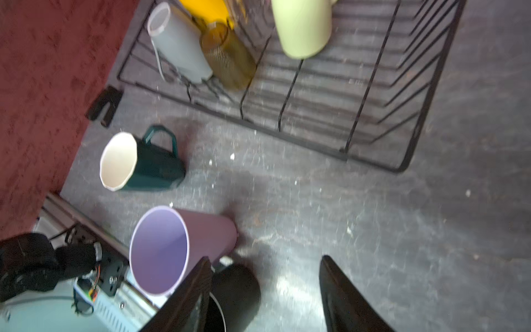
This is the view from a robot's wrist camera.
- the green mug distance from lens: 0.272 meters
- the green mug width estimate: 0.083 meters
